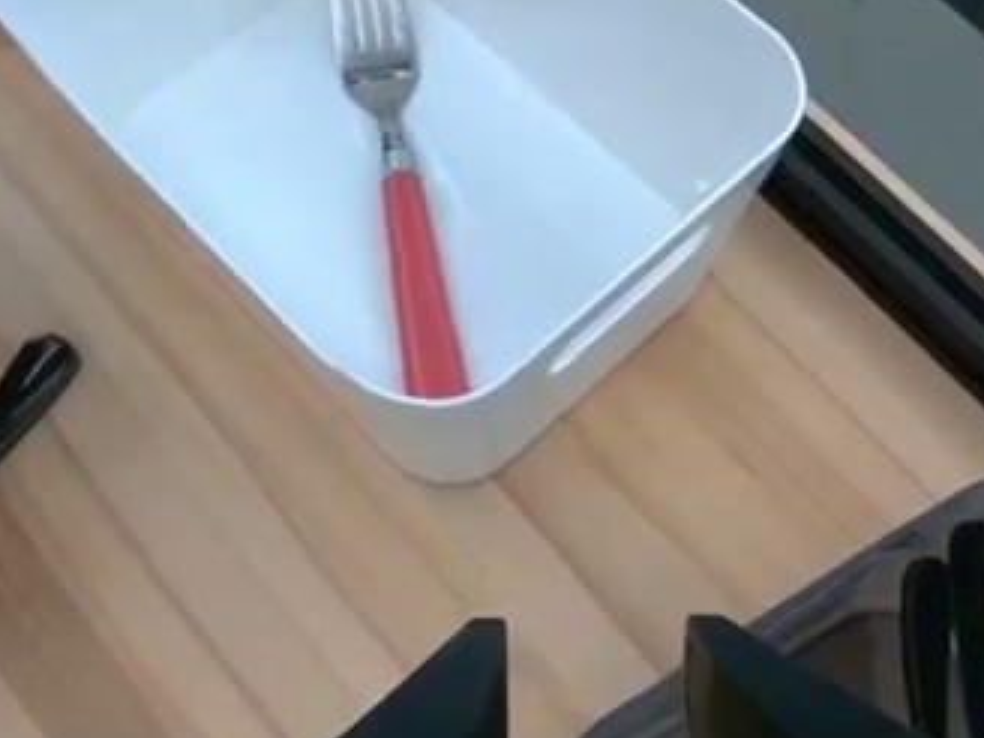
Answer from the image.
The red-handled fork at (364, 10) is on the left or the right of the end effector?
I'm going with left.
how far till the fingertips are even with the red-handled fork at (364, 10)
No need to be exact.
Roughly 11 inches ahead of the tips.
